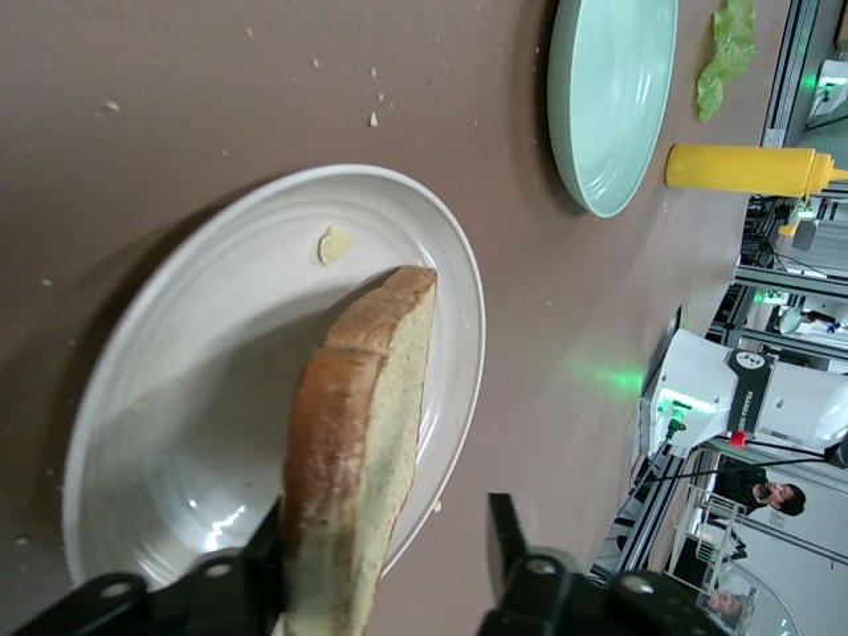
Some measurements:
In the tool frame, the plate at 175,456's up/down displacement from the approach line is 18 mm up.
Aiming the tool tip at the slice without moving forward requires 8 mm to the left and 32 mm up.
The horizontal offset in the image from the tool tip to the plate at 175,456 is 73 mm to the left.
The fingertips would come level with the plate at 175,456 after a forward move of 6 mm.
